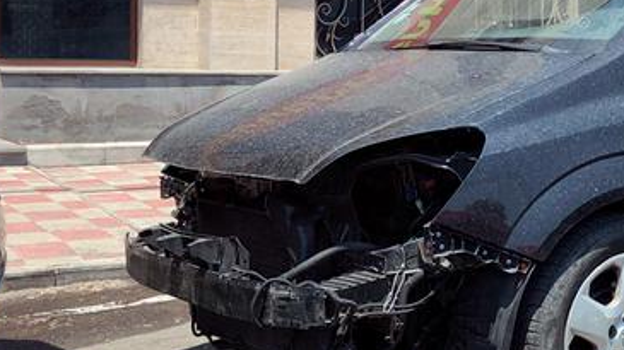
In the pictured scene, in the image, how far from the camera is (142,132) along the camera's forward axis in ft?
32.3

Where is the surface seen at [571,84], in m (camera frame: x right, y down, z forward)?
(0.77, -0.26, 3.22)

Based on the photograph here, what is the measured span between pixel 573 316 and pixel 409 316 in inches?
18.3

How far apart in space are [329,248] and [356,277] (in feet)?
0.69

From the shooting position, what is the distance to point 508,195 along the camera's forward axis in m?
3.04

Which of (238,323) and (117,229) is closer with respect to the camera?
(238,323)

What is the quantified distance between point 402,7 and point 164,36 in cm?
583

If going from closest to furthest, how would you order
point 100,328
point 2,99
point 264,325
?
point 264,325 → point 100,328 → point 2,99

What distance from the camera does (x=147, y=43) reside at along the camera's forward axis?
10.1 meters

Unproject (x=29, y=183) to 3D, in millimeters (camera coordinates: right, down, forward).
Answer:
(-2047, 49, 8527)

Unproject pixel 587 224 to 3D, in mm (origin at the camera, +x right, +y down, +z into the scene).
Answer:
(795, 147, 3184)

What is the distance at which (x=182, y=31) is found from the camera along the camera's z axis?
10252mm

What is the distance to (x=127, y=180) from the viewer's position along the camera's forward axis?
8.86 m

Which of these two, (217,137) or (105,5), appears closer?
(217,137)

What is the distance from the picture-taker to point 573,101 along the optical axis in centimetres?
320

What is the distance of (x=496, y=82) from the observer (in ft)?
10.8

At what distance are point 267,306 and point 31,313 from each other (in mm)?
2668

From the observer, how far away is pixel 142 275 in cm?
370

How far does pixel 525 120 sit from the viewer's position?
3.12 metres

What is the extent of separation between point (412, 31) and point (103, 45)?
6305 millimetres

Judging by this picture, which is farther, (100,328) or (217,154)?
(100,328)

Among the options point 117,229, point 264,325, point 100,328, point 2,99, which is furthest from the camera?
point 2,99

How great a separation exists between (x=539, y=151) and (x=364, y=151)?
0.50 metres
